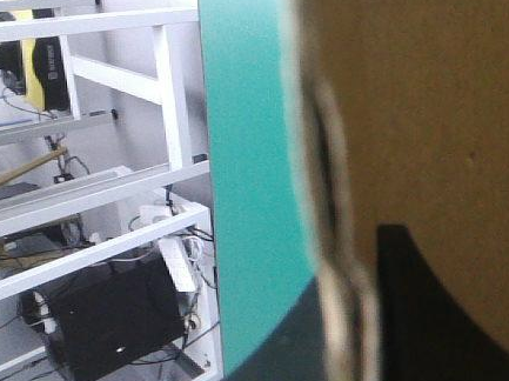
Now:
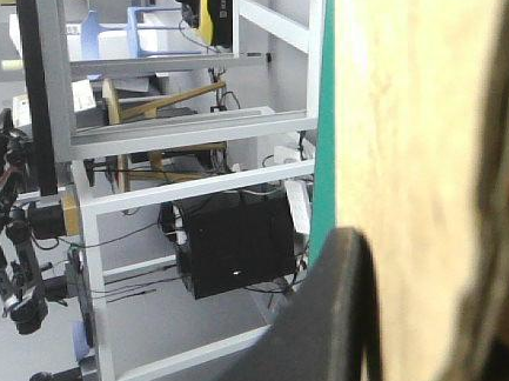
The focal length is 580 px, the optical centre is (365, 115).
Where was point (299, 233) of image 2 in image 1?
[182, 292]
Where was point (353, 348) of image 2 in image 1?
on the gripper
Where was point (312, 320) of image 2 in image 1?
on the gripper
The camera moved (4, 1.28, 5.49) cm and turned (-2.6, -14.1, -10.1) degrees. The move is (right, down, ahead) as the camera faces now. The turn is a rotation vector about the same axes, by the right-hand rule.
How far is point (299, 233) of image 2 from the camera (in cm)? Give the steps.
Same point in image 1: (182, 292)
Lens distortion: small
With the camera's turn undone = (182, 292) rotated by (2.6, 14.1, 10.1) degrees = (307, 235)
Disparity in x = 307 − 299 = 8 px, too small to triangulate
Estimated depth ≈ 265.7 cm
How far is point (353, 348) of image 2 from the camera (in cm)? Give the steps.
Same point in image 1: it moves with the camera, so can't triangulate
Estimated depth ≈ 7.7 cm
